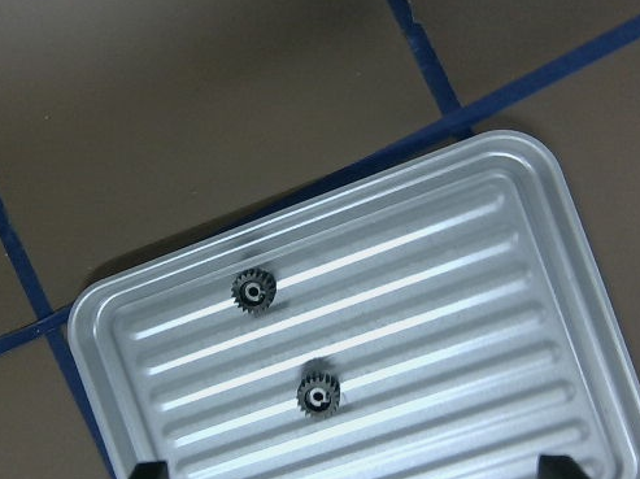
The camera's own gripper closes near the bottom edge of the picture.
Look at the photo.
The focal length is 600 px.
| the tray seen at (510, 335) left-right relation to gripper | right |
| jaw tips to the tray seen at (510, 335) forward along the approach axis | 13.9 centimetres |
